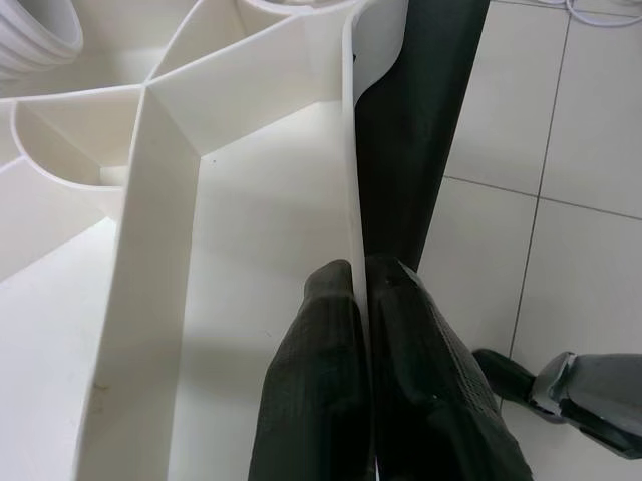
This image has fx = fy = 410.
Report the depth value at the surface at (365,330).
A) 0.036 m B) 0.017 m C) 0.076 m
C

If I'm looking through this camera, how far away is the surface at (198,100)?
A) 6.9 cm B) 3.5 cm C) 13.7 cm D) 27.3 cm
C

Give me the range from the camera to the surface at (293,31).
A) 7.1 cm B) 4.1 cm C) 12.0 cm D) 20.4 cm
C

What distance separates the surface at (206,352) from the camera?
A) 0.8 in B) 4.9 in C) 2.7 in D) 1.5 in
B

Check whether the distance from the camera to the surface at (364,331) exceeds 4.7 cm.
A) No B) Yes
B

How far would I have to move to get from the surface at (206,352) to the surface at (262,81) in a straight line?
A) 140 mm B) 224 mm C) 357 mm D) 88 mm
D

